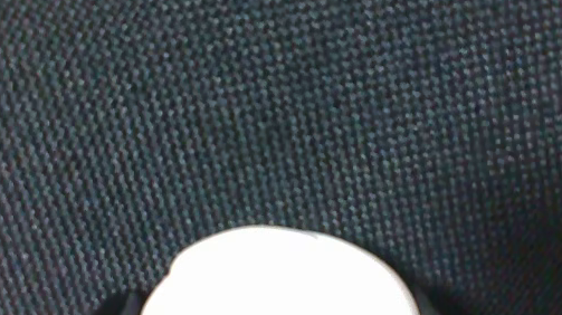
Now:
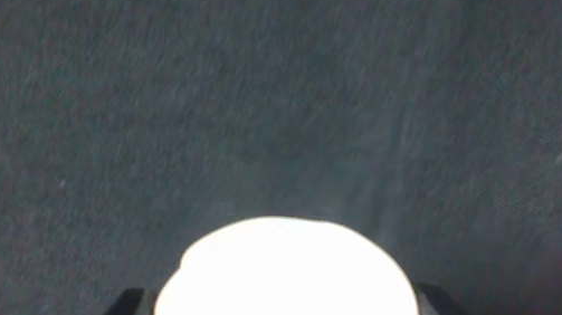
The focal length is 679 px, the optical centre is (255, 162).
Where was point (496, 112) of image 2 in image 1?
out of view
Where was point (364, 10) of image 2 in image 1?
out of view
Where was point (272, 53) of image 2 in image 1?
out of view
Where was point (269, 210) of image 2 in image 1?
out of view
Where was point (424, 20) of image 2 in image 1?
out of view
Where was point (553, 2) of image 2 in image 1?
out of view
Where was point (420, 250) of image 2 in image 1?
out of view
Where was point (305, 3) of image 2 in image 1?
out of view
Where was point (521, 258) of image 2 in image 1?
out of view
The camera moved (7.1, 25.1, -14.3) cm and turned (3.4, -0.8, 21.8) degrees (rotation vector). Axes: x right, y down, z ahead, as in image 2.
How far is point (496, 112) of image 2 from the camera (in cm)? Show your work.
In image 1: out of view, so can't triangulate
Depth by eye ~ 31.1 cm
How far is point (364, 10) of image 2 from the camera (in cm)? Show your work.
In image 1: out of view, so can't triangulate
Depth by eye ~ 29.9 cm
